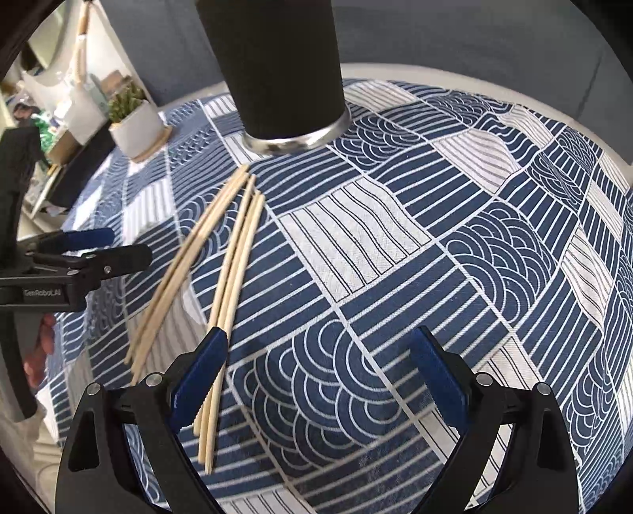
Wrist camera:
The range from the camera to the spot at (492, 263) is 0.123 metres.
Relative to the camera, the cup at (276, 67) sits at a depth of 0.134 metres.
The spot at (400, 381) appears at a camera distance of 0.106 metres.
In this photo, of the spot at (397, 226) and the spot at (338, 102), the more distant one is the spot at (338, 102).
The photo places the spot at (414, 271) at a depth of 0.131 metres.
